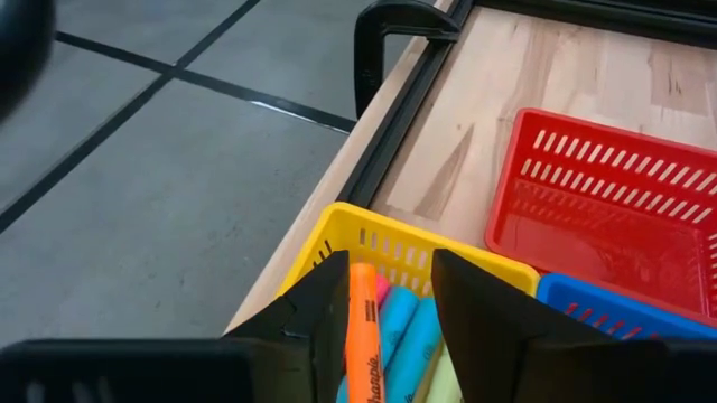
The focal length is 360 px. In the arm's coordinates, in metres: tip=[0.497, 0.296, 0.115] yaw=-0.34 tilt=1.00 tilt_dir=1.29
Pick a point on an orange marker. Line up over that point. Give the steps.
Orange marker: pixel (361, 329)
Where the gripper would land: (399, 354)
Gap right in the picture ≈ -0.018 m
Gap up in the picture ≈ 0.009 m
Picture right, in the arm's axes = (cos(yaw), sin(yaw)) = (cos(-0.34), sin(-0.34)) = (0.943, -0.333)
Picture up, in the arm's axes = (-sin(yaw), cos(yaw)) = (0.333, 0.943)
Move = gap right × picture right + gap up × picture up = -0.018 × (0.943, -0.333) + 0.009 × (0.333, 0.943) = (-0.014, 0.014) m
Goal = tip + move = (0.497, 0.296) + (-0.014, 0.014) = (0.483, 0.310) m
Length of the move = √((-0.014)² + 0.014²) = 0.01980 m
Lined up already (within 0.02 m)? 0.01980 < 0.02, so yes
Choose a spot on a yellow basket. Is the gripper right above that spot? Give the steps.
Yellow basket: pixel (337, 228)
Where the gripper would land: (399, 354)
Gap right in the picture ≈ -0.030 m
Gap up in the picture ≈ 0.061 m
Picture right, in the arm's axes = (cos(yaw), sin(yaw)) = (cos(-0.34), sin(-0.34)) = (0.943, -0.333)
Picture up, in the arm's axes = (-sin(yaw), cos(yaw)) = (0.333, 0.943)
Move = gap right × picture right + gap up × picture up = -0.030 × (0.943, -0.333) + 0.061 × (0.333, 0.943) = (-0.008, 0.068) m
Goal = tip + move = (0.497, 0.296) + (-0.008, 0.068) = (0.489, 0.364) m
Length of the move = √((-0.008)² + 0.068²) = 0.068 m
Lined up (within 0.02 m)? 0.068 ≥ 0.02, so no
